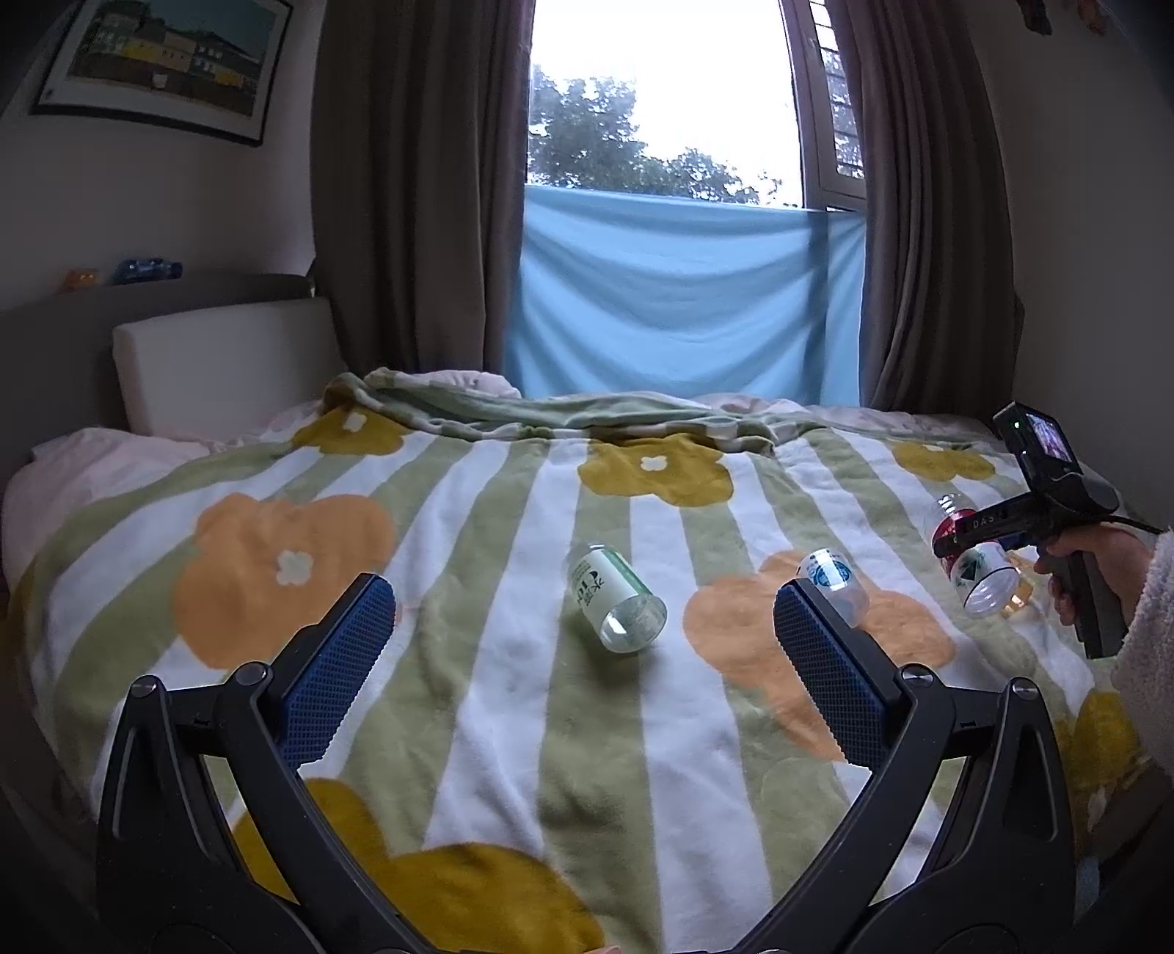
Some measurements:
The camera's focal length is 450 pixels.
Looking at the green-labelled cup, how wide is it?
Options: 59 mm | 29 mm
59 mm
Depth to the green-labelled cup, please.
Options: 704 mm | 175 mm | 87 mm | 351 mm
351 mm
